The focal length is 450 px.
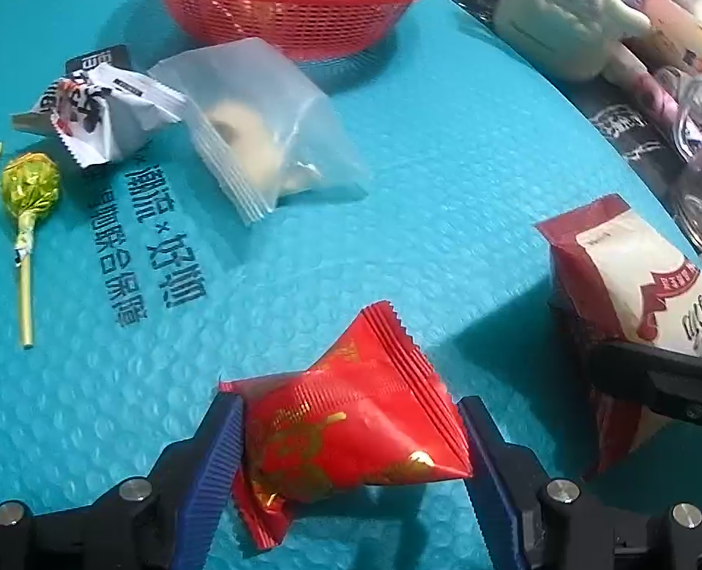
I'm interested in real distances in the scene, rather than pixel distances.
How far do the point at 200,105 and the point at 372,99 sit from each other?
0.095 m

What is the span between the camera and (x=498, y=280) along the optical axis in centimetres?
17.6

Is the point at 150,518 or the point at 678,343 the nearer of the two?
the point at 150,518

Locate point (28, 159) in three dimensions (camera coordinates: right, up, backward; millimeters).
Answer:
(-123, 48, -135)

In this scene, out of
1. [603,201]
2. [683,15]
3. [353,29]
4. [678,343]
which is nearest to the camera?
[678,343]

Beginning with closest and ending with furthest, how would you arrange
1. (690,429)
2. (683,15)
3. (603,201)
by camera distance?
(603,201), (690,429), (683,15)

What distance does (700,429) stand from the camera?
158 millimetres

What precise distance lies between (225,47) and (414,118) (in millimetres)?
102

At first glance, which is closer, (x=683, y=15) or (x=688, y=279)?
(x=688, y=279)

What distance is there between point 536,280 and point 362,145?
98 mm

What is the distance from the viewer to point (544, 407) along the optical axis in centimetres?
15.2

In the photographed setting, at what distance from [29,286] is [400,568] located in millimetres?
160

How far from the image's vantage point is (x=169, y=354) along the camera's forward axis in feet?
0.449

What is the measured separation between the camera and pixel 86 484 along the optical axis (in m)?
0.110

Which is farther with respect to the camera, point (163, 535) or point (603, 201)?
point (603, 201)

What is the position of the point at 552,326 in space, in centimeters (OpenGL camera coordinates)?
(8.2, -1.7, -17.1)

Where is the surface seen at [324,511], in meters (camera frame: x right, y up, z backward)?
(-0.008, -0.067, -0.122)

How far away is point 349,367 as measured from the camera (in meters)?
0.108

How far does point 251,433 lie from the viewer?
0.107 metres

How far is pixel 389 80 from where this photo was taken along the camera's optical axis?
23.1 cm

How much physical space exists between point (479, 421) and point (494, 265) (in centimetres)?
9.2

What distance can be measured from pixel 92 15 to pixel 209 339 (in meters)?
0.254

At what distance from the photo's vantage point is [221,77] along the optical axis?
0.518ft
